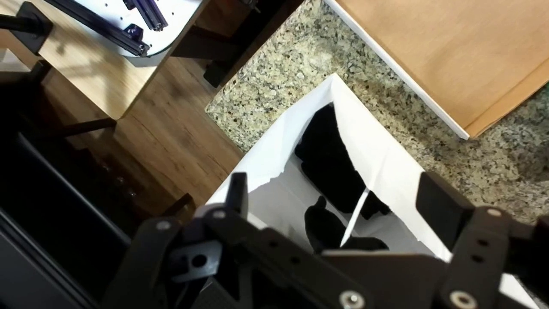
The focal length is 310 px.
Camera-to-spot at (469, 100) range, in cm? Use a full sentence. The estimated depth of the spot at (469, 100) from the camera is 50.6 cm.
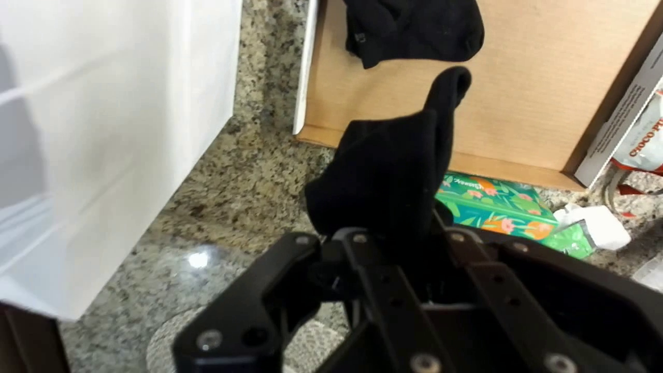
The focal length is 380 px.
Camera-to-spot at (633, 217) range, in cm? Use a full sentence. The estimated depth of the spot at (633, 217) from the camera is 58.0 cm.
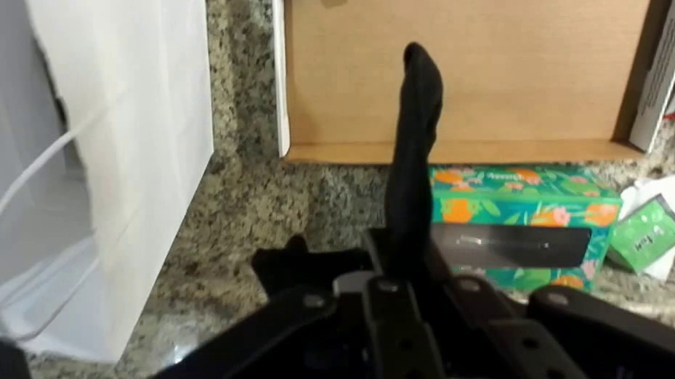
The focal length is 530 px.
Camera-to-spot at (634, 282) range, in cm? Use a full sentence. The estimated depth of the spot at (634, 282) from the camera is 66.6 cm.
